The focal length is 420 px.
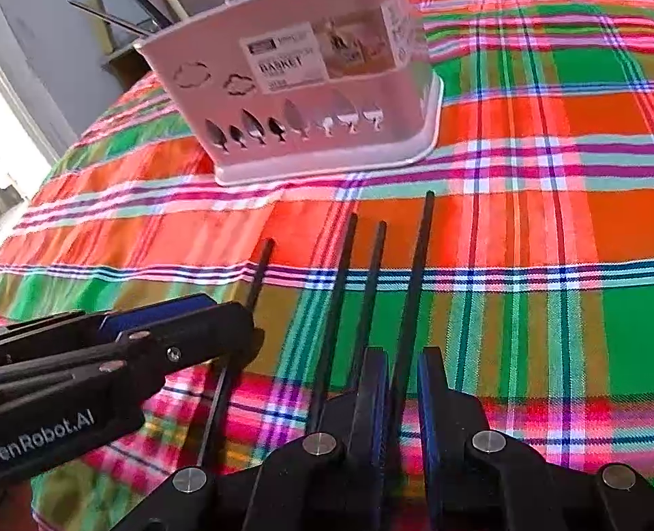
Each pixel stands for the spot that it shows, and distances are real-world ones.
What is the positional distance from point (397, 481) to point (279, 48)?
18.7 centimetres

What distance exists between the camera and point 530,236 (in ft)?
0.51

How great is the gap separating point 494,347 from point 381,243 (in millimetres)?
70

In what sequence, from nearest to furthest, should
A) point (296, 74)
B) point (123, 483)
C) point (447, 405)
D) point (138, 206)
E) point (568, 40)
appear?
point (447, 405) → point (123, 483) → point (296, 74) → point (568, 40) → point (138, 206)

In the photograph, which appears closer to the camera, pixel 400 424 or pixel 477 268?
pixel 400 424

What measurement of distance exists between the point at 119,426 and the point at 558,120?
23.5cm

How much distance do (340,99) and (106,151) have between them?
0.33 metres

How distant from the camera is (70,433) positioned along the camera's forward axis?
89mm

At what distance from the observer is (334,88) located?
0.19m

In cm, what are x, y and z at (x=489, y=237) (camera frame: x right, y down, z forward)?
(6.7, -1.1, 16.4)

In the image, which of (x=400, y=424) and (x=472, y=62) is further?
(x=472, y=62)

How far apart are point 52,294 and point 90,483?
0.557 feet

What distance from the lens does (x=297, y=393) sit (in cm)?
15.5

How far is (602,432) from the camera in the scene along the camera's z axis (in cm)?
10.1

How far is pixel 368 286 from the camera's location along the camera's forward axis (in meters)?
0.17

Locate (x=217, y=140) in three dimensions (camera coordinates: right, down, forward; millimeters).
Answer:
(-69, -76, 246)

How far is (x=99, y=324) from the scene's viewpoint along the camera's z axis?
167mm

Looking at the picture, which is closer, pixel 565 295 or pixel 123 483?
pixel 565 295

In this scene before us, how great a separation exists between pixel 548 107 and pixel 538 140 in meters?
0.03

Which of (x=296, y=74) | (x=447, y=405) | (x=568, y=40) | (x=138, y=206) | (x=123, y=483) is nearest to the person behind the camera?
(x=447, y=405)

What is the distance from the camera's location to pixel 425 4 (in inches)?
15.43

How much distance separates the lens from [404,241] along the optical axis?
0.591 ft

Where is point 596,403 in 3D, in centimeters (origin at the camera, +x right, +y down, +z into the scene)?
(8.2, 4.5, 10.7)
